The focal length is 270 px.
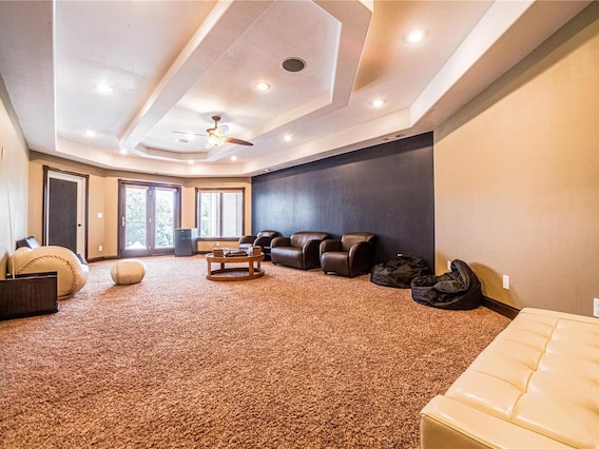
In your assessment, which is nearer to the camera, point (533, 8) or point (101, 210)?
point (533, 8)

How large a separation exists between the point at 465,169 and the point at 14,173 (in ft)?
19.6

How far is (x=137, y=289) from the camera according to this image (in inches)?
155

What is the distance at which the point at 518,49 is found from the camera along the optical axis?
241cm

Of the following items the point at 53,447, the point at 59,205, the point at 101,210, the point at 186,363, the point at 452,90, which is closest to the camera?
the point at 53,447

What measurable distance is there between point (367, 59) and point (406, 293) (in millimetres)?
2928

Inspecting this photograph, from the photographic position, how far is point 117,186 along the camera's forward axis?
24.1 ft

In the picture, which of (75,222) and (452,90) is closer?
(452,90)

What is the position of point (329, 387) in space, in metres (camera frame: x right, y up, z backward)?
(0.17, -0.93, -1.57)

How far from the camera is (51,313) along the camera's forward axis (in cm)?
283

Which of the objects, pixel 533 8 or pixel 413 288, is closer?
pixel 533 8

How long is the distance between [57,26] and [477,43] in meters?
3.80

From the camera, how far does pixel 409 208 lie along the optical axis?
187 inches

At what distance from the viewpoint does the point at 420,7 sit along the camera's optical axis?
227 centimetres

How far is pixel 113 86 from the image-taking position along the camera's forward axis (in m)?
3.55

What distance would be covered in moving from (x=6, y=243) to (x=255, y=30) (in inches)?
145

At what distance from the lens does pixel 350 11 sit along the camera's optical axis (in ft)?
6.78

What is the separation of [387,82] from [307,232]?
3.59 metres

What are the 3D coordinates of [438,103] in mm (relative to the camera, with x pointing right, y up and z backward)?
(1726, 1502, -3436)

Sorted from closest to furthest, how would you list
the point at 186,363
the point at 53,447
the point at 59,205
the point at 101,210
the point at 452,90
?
the point at 53,447
the point at 186,363
the point at 452,90
the point at 59,205
the point at 101,210

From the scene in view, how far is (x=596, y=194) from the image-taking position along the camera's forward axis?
1.97 meters

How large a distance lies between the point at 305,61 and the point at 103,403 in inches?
132

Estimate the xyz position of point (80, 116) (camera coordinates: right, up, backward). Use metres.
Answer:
(-3.63, 1.79, -4.51)
